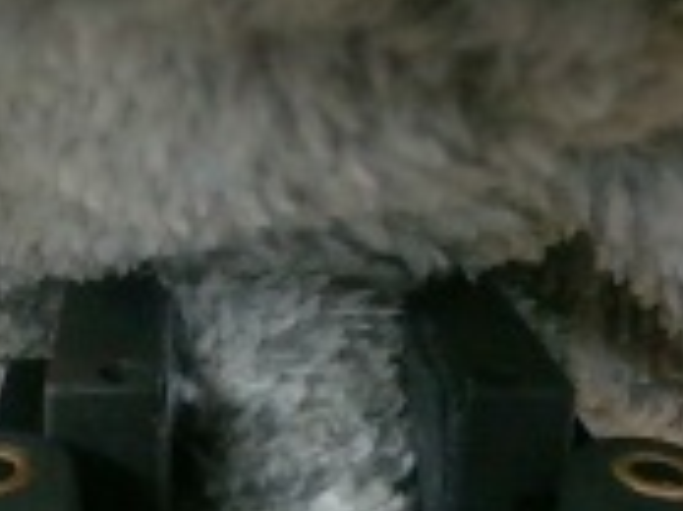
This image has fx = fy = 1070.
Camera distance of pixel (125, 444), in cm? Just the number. 7.5
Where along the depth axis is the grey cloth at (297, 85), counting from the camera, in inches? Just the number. 3.2
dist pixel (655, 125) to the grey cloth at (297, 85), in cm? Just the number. 2.7
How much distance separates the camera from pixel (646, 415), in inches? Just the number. 4.3
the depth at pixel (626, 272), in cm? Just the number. 9.4
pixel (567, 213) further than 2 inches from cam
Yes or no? Yes
